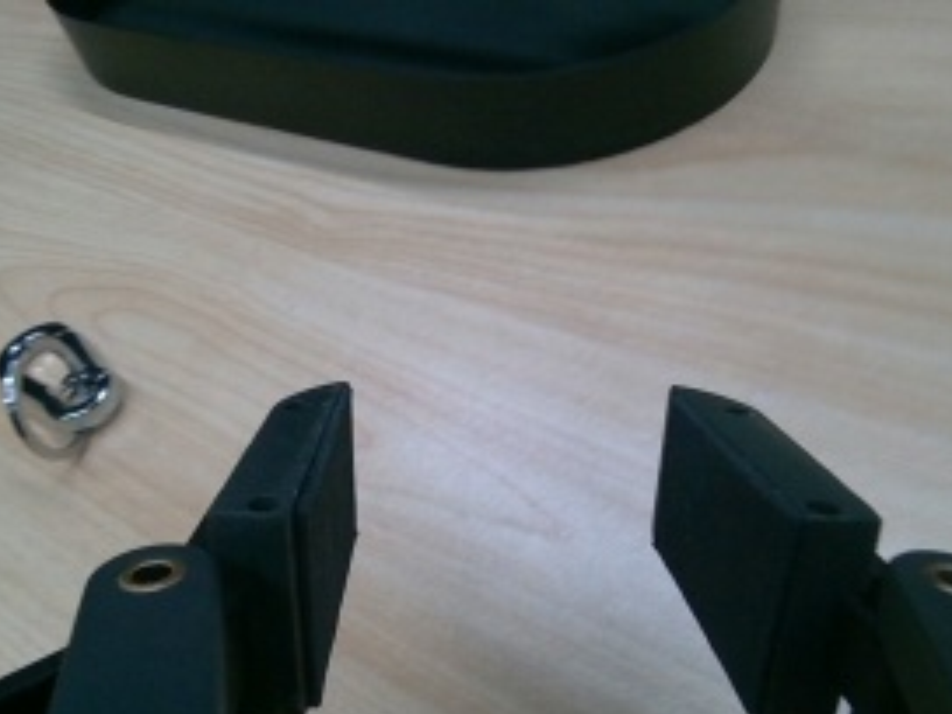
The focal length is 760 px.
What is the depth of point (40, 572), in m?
0.17
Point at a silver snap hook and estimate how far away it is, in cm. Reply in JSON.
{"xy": [64, 411], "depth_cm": 19.0}
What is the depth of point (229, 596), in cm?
7.3
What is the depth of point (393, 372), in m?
0.19
